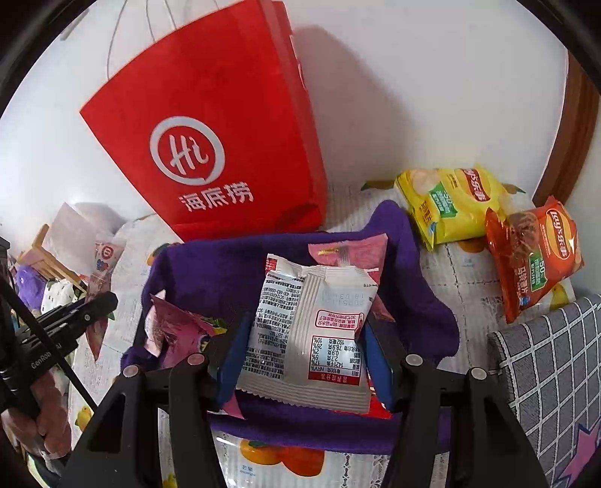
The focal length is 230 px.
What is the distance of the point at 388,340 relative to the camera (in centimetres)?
8.7

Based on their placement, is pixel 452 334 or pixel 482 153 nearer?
pixel 452 334

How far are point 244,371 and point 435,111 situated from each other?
0.356 meters

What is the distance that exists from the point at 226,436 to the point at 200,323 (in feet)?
0.418

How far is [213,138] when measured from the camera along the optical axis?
17.5 centimetres

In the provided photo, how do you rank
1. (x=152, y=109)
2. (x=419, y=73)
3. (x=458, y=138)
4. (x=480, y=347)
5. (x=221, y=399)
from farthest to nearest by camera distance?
(x=458, y=138) > (x=419, y=73) > (x=480, y=347) > (x=152, y=109) > (x=221, y=399)

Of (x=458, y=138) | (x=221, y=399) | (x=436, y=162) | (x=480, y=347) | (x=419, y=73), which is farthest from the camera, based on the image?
(x=436, y=162)

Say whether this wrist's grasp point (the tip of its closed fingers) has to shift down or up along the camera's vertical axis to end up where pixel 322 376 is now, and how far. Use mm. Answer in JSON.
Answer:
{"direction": "down", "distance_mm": 18}

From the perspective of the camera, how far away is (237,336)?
90 millimetres

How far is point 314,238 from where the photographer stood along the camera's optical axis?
0.247 meters

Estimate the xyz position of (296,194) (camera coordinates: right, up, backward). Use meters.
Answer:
(-0.009, 0.064, -0.235)

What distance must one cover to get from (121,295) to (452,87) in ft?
2.010

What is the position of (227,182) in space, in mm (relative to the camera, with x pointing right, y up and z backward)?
(-80, 76, -221)

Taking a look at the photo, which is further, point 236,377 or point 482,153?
point 482,153

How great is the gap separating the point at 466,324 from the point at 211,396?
0.792ft

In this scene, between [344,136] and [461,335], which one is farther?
[344,136]

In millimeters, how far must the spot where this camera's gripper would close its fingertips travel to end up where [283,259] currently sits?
37

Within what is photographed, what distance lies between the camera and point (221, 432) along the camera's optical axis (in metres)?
0.175

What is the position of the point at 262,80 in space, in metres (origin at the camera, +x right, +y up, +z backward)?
(-0.032, 0.132, -0.134)

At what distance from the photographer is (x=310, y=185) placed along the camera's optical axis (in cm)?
22.7

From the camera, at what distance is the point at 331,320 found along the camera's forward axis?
0.106 m

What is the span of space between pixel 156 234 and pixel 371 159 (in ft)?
1.334

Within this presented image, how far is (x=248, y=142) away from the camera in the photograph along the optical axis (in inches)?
7.15

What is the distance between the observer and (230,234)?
0.294 m

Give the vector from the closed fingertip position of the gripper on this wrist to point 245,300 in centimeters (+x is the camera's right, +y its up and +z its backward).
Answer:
(-6.9, -1.5, -12.9)

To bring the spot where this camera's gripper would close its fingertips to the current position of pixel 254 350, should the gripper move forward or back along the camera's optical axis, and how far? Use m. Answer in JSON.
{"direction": "back", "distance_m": 0.026}

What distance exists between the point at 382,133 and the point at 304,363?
12.00 inches
